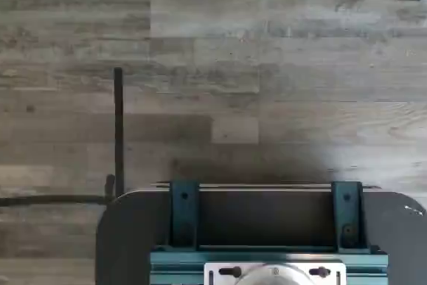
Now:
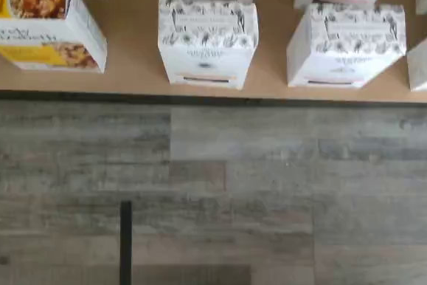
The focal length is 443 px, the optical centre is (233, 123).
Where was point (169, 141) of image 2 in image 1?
[150, 22]
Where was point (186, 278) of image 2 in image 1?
[163, 124]
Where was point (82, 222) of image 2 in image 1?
[86, 82]
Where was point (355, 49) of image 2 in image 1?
out of view
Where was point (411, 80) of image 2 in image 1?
out of view
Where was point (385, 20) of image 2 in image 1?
out of view
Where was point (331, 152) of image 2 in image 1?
[277, 31]
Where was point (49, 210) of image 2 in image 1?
[61, 73]
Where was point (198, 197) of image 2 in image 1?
[172, 65]
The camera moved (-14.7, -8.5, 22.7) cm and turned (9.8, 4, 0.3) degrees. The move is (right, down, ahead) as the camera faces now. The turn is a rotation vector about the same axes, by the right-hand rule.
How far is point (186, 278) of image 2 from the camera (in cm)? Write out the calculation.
Match in image 1: (163, 124)
Lens distortion: small
Without the rotation = (163, 124) rotated by (-9.8, -4, -0.3) degrees = (130, 202)
Disparity in y = 202 - 278 = -76 px
Pixels from centre = 202 - 123 = 79 px
Depth = (focal length · move down - pixels from centre · move ahead) / disparity = (443 · (-8.5) - 79 · 22.7) / (-76) = (-3765.5 - 1793.3) / (-76) = -5558.8 / (-76) = 73.1 cm
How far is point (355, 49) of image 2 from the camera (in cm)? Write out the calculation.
Match in image 1: out of view, so can't triangulate
Estimated depth ≈ 56.0 cm
